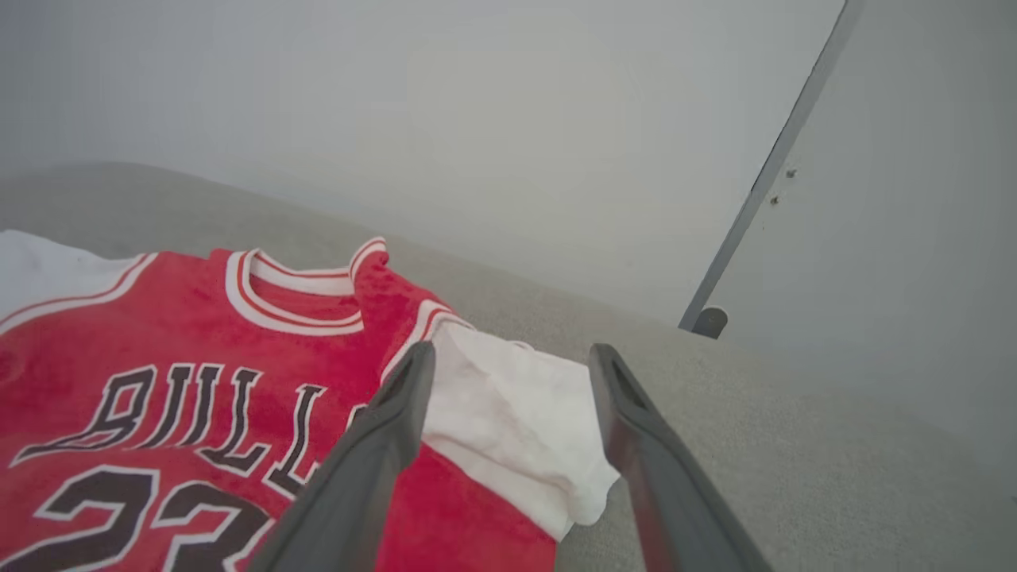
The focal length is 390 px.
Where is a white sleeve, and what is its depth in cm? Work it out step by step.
Location: (510, 423)
Edges: (476, 480), (564, 360)
Span in the image = sqrt((564 - 476)^2 + (480 - 360)^2) = 149 px
Actual span ≈ 7.6 cm
Distance from the camera = focal length * actual span / span in the image = 390 * 7.6 / 149 = 19.9 cm
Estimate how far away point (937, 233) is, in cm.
47.4
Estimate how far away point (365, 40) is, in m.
0.527
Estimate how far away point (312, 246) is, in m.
0.363
